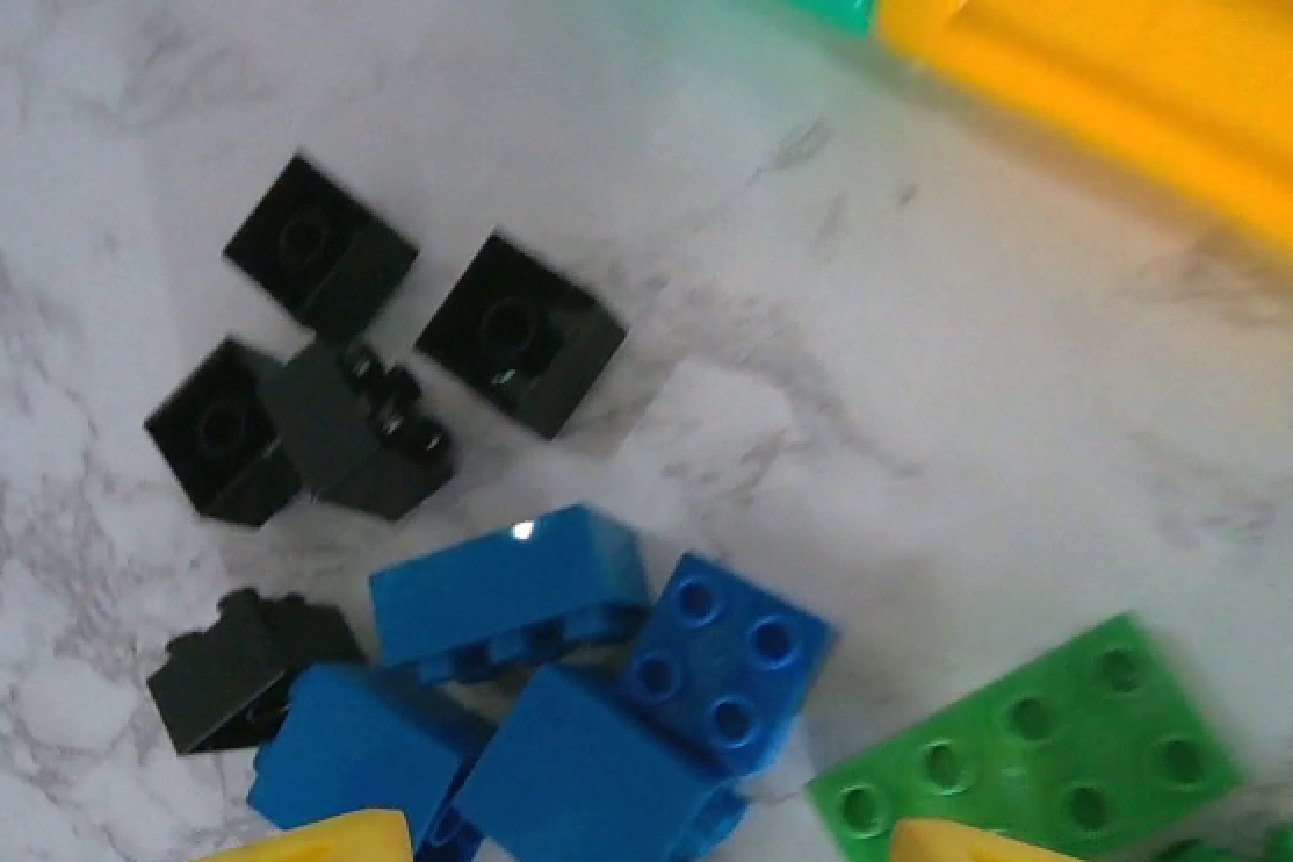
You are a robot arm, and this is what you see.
Should the green lego at pixel 1080,749 be slid right or left to be centred horizontally, assuming the camera doesn't move? left
Is the blue lego at pixel 544,586 skinnier than 0.04 m? yes
Compared to the green lego at pixel 1080,749, is the blue brick at pixel 611,812 more to the left or to the right in this photo? left
So in this shot, is the blue lego at pixel 544,586 right or left of the green lego at pixel 1080,749? left
